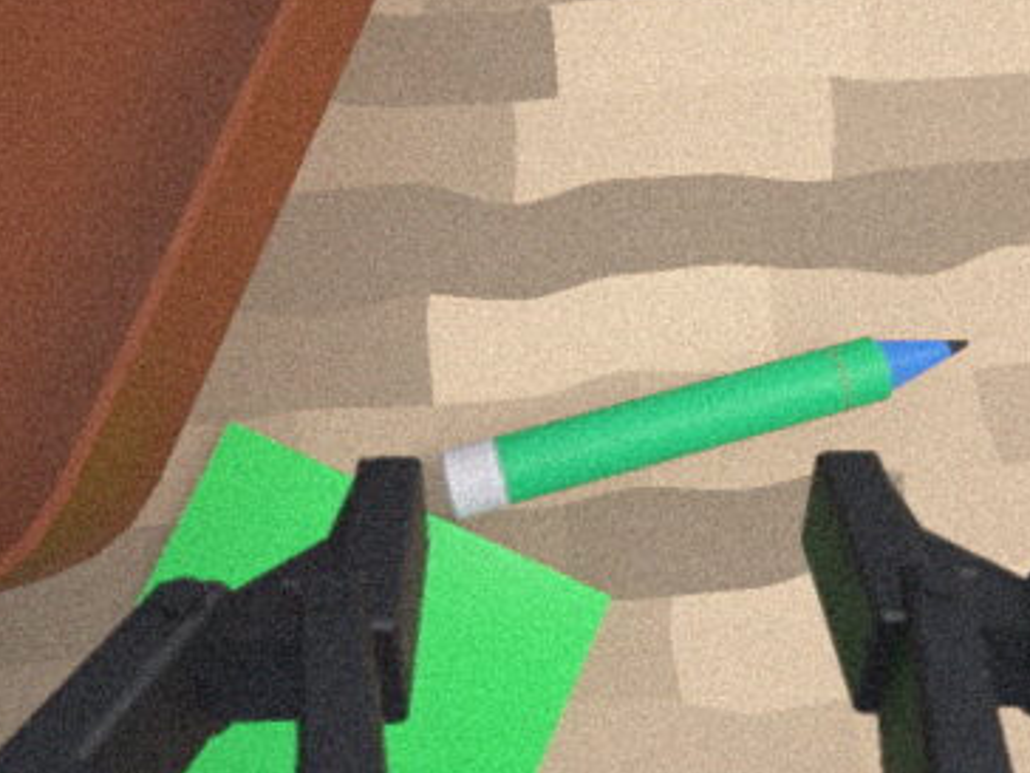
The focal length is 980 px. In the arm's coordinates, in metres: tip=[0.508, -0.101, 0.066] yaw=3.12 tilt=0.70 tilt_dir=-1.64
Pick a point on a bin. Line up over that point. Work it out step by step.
Bin: pixel (80, 106)
Going straight down, the gripper lands at: (562, 468)
Offset right in the image ≈ -0.126 m
Offset up in the image ≈ 0.096 m
Image right, in the arm's axes = (cos(yaw), sin(yaw)) = (cos(3.12), sin(3.12)) = (-1.000, 0.022)
Image up, in the arm's axes = (-sin(yaw), cos(yaw)) = (-0.022, -1.000)
Move = offset right × image right + offset up × image up = -0.126 × (-1.000, 0.022) + 0.096 × (-0.022, -1.000) = (0.124, -0.099) m
Target = tip + move = (0.508, -0.101) + (0.124, -0.099) = (0.632, -0.200) m
Length of the move = √(0.124² + (-0.099)²) = 0.159 m
Lined up before the move (within 0.02 m)? 0.159 ≥ 0.02, so no
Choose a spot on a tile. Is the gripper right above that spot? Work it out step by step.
Tile: pixel (471, 655)
Going straight down, the gripper lands at: (562, 468)
Offset right in the image ≈ -0.023 m
Offset up in the image ≈ -0.046 m
Image right, in the arm's axes = (cos(yaw), sin(yaw)) = (cos(3.12), sin(3.12)) = (-1.000, 0.022)
Image up, in the arm's axes = (-sin(yaw), cos(yaw)) = (-0.022, -1.000)
Move = offset right × image right + offset up × image up = -0.023 × (-1.000, 0.022) + (-0.046) × (-0.022, -1.000) = (0.024, 0.045) m
Target = tip + move = (0.508, -0.101) + (0.024, 0.045) = (0.532, -0.056) m
Length of the move = √(0.024² + 0.045²) = 0.051 m
Lined up (within 0.02 m)? 0.051 ≥ 0.02, so no
